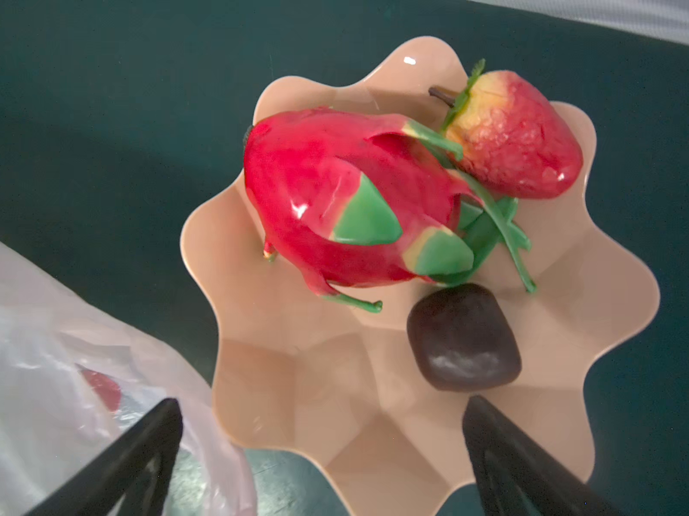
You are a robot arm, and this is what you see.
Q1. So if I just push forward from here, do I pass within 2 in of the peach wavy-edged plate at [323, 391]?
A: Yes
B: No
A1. B

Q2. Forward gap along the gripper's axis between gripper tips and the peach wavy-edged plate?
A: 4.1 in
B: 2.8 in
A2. B

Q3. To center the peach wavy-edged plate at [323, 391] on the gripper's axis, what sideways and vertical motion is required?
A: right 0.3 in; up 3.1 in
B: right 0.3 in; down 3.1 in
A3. B

